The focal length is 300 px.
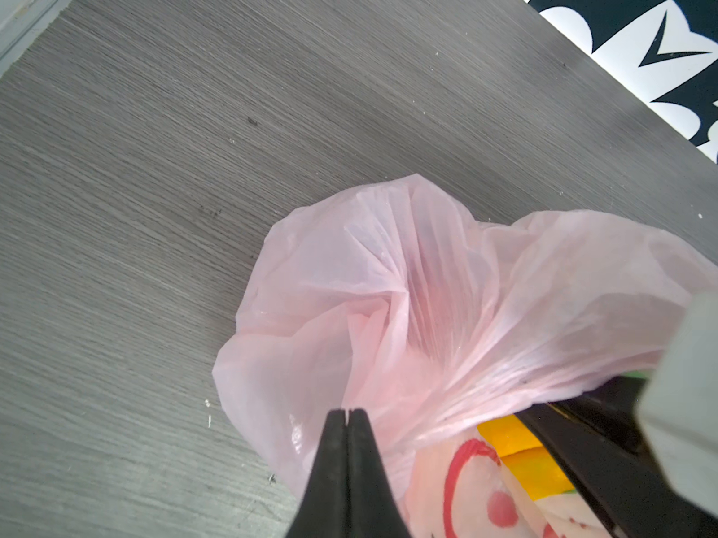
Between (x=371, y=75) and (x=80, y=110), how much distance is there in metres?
0.239

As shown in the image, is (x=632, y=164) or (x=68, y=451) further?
(x=632, y=164)

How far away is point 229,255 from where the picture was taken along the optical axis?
221 millimetres

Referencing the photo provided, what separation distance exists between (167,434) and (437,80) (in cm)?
37.5

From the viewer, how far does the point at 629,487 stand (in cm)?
10.2

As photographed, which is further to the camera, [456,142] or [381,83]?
[456,142]

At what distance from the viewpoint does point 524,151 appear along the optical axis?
1.131 ft

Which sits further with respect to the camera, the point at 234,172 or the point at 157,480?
the point at 234,172

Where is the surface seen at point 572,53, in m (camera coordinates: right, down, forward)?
(0.283, -0.269, 0.404)

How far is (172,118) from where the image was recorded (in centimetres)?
22.0

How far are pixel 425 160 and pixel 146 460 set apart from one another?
0.312 metres

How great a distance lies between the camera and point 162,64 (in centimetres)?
22.2

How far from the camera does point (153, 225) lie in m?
0.206

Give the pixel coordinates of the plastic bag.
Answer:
(439, 303)

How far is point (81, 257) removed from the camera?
0.189m

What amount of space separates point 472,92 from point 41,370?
42.7 centimetres

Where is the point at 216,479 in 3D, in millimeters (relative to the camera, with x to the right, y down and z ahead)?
(-95, 131, 200)

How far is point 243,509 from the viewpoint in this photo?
20.3 centimetres
